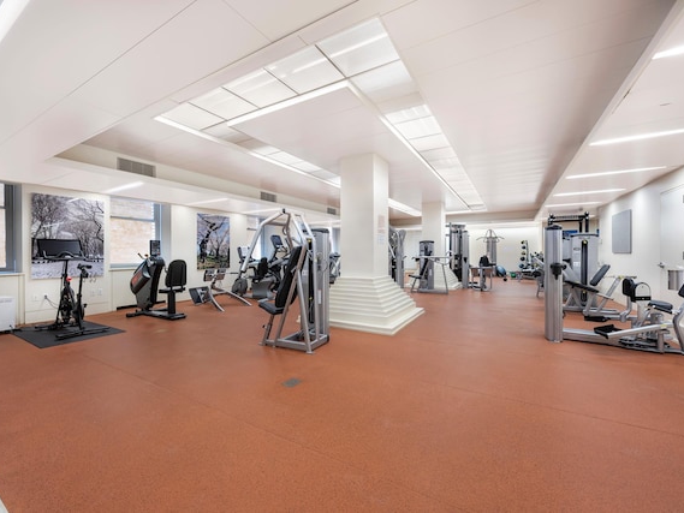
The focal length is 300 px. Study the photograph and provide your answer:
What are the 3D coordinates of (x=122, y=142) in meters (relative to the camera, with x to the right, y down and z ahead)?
(-3.48, -1.82, 4.88)

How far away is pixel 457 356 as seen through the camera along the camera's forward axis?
3583 mm

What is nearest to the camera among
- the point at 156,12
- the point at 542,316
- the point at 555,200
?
the point at 156,12

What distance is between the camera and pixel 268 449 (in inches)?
75.0

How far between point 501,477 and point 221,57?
11.1ft

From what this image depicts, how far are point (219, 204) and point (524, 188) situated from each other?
8.73 meters

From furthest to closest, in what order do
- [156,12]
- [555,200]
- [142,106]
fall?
[555,200], [142,106], [156,12]

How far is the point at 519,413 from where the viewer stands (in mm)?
2244

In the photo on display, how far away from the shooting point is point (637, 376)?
2.88m

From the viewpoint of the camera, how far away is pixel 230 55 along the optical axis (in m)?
2.34

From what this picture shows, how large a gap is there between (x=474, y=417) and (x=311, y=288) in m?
2.60

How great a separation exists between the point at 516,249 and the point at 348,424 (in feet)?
53.7

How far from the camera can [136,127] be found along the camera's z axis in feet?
14.1

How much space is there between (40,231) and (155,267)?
2.11 meters

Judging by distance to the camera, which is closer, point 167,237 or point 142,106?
point 142,106

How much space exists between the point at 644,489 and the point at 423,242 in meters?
8.39

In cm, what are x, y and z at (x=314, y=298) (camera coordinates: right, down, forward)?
(-37, 58, 410)

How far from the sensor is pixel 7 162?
4497 mm

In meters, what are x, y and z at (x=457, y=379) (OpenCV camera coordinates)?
(1.15, 1.22, 2.92)

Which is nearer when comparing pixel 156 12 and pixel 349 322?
pixel 156 12

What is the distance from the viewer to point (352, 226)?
17.9ft

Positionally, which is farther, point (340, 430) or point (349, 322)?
point (349, 322)

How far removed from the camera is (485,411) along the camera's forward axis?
7.53 feet
